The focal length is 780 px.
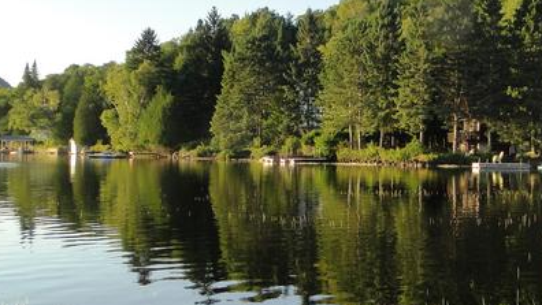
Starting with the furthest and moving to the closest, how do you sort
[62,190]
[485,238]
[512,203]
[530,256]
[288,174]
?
1. [288,174]
2. [62,190]
3. [512,203]
4. [485,238]
5. [530,256]

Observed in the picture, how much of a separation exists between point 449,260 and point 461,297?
4.95m

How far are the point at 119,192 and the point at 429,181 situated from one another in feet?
73.9

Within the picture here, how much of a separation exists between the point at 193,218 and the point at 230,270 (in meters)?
13.5

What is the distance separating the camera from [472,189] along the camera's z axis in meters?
49.6

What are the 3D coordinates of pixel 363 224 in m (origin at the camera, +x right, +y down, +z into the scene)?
(3.78, 2.97, 31.58)

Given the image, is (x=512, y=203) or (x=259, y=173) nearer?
(x=512, y=203)

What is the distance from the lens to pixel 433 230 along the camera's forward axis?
96.5 ft

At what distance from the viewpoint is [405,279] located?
2013 centimetres

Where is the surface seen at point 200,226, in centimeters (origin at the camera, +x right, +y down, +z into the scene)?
(-289, 308, 3305)

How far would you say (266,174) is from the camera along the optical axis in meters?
70.9

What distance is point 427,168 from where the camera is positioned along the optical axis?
7723 centimetres

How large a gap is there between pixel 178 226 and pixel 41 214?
9.98 meters

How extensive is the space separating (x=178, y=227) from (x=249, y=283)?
1269 cm

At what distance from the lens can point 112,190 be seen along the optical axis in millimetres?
53978

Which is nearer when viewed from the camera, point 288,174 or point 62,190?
point 62,190

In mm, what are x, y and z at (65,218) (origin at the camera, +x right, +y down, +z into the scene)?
(-9598, 3075, 37964)

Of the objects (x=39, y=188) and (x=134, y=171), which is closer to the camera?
(x=39, y=188)

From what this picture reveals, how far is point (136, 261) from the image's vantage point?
81.2ft

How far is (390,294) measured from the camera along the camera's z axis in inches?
728

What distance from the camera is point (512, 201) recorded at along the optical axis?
40641 millimetres

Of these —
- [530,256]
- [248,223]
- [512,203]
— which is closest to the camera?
[530,256]

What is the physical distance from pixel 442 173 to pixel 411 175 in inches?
188
